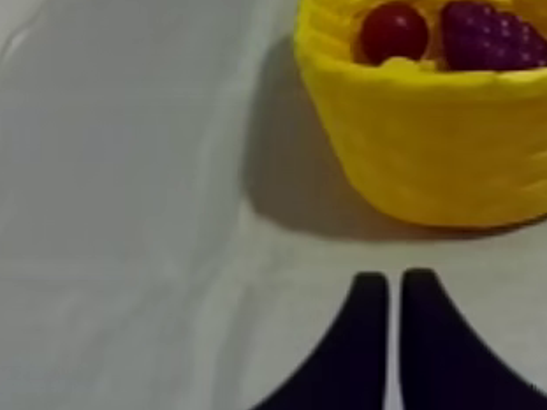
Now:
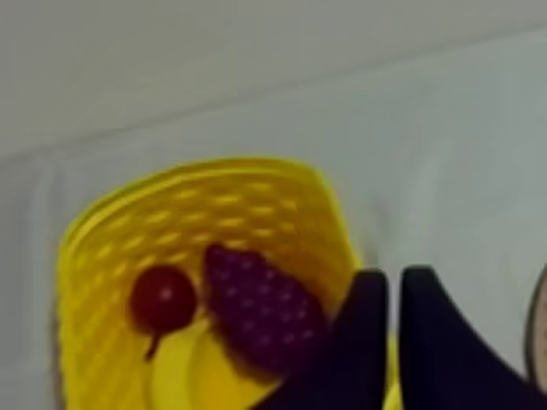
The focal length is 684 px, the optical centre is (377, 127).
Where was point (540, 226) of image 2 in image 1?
out of view
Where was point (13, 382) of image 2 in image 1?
[201, 109]
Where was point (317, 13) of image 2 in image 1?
out of view
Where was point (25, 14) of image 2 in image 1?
out of view
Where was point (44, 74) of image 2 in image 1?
out of view
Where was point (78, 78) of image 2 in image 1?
out of view
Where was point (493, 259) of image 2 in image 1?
out of view
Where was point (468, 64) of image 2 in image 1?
out of view
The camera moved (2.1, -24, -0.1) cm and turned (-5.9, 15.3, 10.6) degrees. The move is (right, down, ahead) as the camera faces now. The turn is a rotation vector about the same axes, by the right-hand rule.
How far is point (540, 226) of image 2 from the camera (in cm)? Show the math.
Match in image 1: out of view, so can't triangulate
Depth ≈ 56.9 cm
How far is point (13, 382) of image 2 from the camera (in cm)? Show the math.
Match in image 1: (201, 109)
Lens distortion: too large to triangulate
Depth ≈ 47.9 cm
